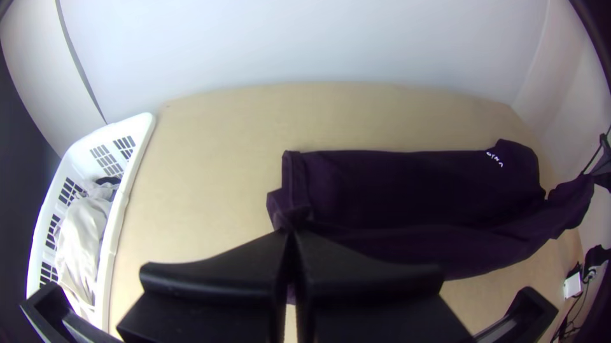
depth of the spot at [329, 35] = 0.46 m
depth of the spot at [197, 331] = 0.03 m
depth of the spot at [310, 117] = 0.40 m
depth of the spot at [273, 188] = 0.30 m
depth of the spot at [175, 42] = 0.44 m
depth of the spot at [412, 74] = 0.55 m
